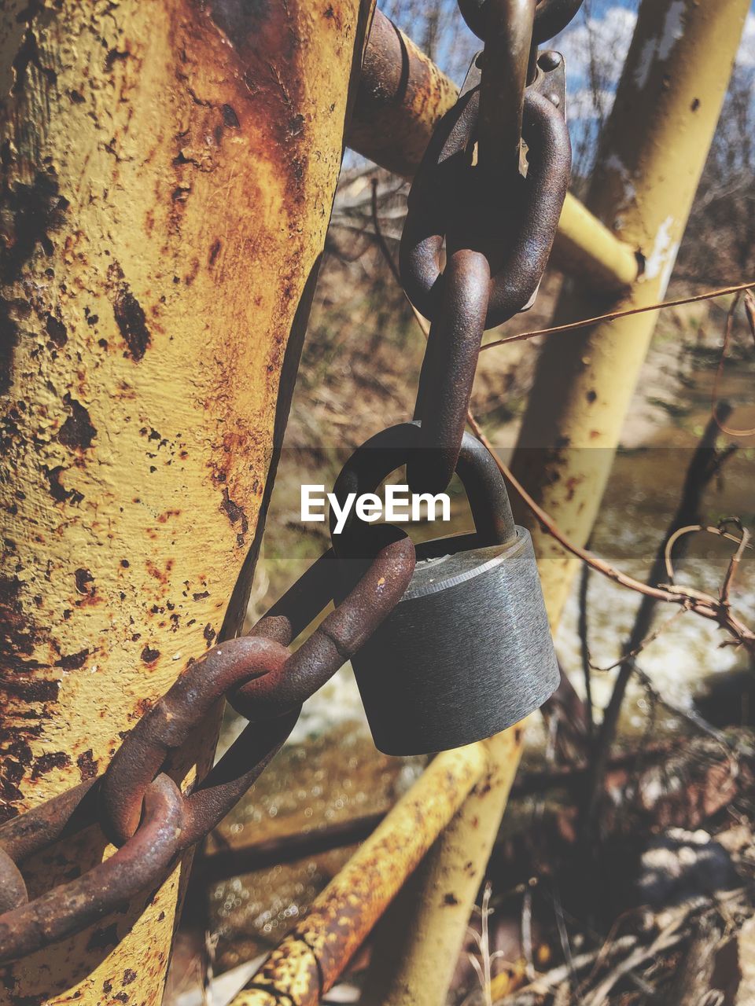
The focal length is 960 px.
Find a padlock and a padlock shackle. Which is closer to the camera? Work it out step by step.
Padlock: at (449, 613), depth ~ 23.9 cm
Padlock shackle: at (399, 455), depth ~ 21.2 cm
Compare the depths: 21.2 < 23.9
Closer: padlock shackle
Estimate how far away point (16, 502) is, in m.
0.190
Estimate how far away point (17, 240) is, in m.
0.182
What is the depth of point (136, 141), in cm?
18.1
